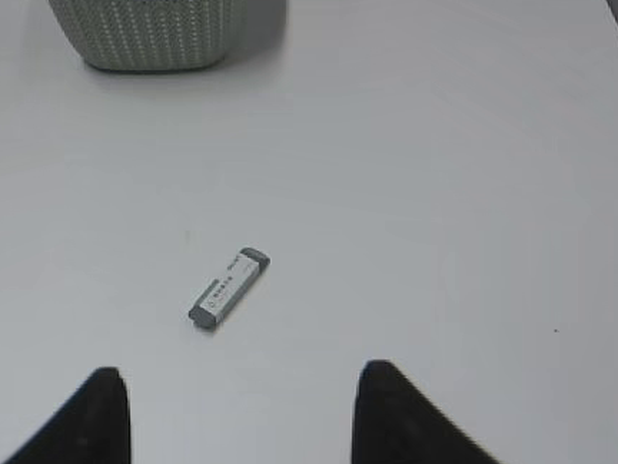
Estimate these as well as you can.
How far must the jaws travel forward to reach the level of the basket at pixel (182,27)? 419 mm.
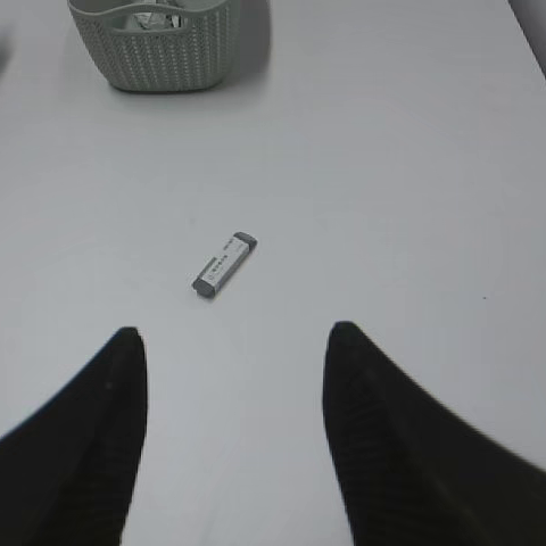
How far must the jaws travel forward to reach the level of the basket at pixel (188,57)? 419 mm.
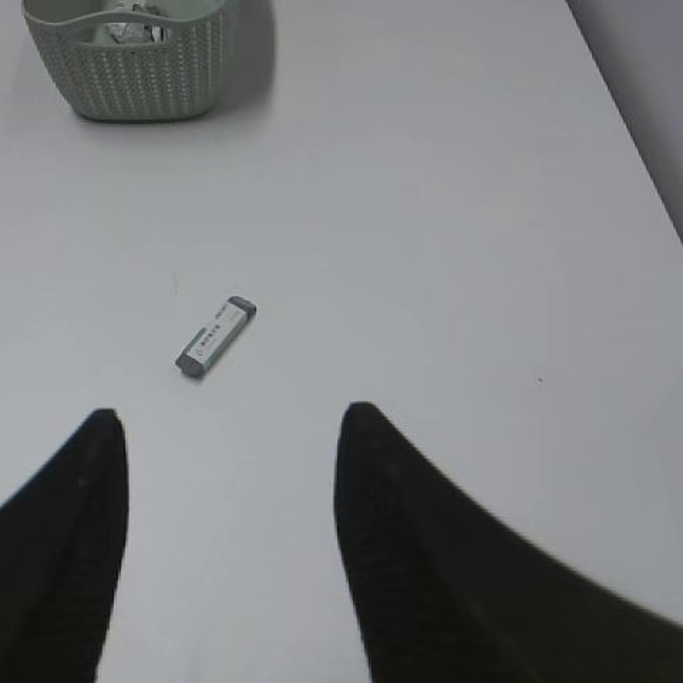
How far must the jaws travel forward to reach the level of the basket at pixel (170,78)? 419 mm.
